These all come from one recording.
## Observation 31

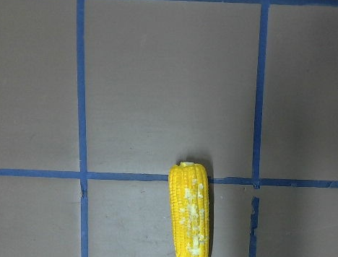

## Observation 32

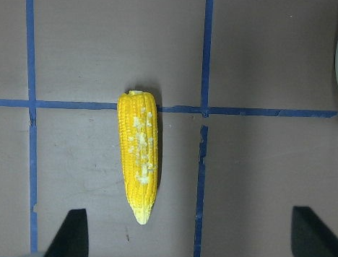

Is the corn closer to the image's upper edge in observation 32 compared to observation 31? Yes.
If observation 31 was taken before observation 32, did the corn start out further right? Yes.
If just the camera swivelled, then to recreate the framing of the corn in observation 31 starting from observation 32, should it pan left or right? Left.
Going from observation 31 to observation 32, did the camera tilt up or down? Down.
